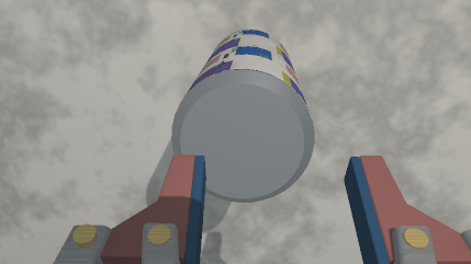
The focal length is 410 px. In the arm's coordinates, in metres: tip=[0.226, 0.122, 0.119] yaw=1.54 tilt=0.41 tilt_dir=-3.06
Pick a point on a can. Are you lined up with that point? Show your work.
Can: at (246, 119)
Where the gripper would land: (271, 116)
Offset right in the picture ≈ -0.009 m
Offset up in the picture ≈ -0.002 m
Picture right, in the arm's axes = (cos(yaw), sin(yaw)) = (cos(1.54), sin(1.54)) = (0.031, 1.000)
Picture up, in the arm's axes = (-sin(yaw), cos(yaw)) = (-1.000, 0.031)
Move = offset right · picture right + offset up · picture up = -0.009 · (0.031, 1.000) + (-0.002) · (-1.000, 0.031) = (0.002, -0.009) m
New position = tip + move = (0.226, 0.122) + (0.002, -0.009) = (0.228, 0.113) m
Length of the move = √(0.002² + (-0.009)²) = 0.009 m
Lined up (within 0.02 m)? 0.009 < 0.02, so yes
